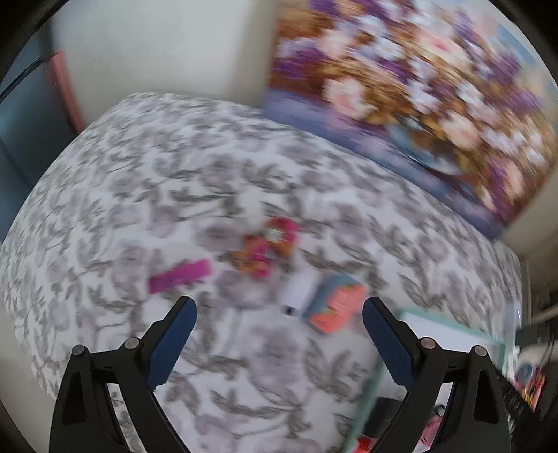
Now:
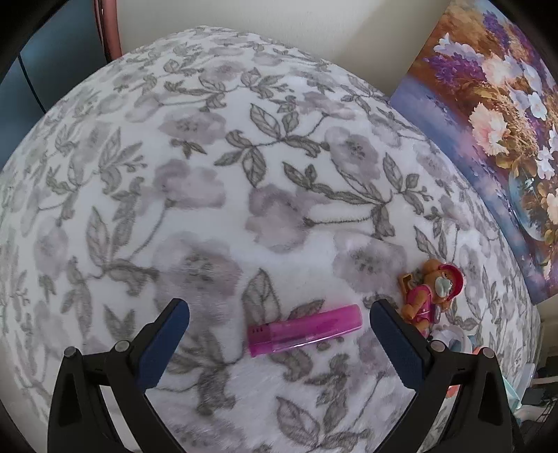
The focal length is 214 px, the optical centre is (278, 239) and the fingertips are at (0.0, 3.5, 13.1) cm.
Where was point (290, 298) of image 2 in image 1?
[170, 261]
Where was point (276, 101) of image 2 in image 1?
[172, 151]
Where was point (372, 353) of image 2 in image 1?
[227, 291]
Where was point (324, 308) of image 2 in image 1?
[186, 263]
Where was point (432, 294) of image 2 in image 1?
[265, 242]
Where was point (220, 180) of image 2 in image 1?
[138, 209]
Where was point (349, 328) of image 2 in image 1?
[202, 273]
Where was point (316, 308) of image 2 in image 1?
[182, 264]
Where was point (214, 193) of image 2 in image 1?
[135, 216]
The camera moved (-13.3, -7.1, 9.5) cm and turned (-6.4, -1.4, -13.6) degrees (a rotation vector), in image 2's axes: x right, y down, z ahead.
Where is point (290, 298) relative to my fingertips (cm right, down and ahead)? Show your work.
In image 1: (170, 261)
Lens distortion: too large to triangulate
Estimated depth: about 14.4 cm
Right of the camera = (x - centre x) * depth / focal length = (290 - 278) * 14.4 / 214 = 0.8 cm
Down from the camera = (y - centre y) * depth / focal length = (298 - 239) * 14.4 / 214 = 4.0 cm
From the fingertips = (right, down, depth) - fingertips = (0.8, 4.0, 14.4) - (0.0, 3.5, 13.1) = (0.8, 0.5, 1.3) cm
Between the fingers? maybe
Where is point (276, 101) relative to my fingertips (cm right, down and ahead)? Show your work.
In image 1: (172, 151)
Lens distortion: too large to triangulate
Estimated depth: about 21.0 cm
Right of the camera: about -0.2 cm
Down from the camera: about -15.8 cm
From the fingertips = (right, down, depth) - fingertips = (-0.2, -15.8, 21.0) - (0.0, 3.5, 13.1) = (-0.2, -19.3, 7.9) cm
Between the fingers? no
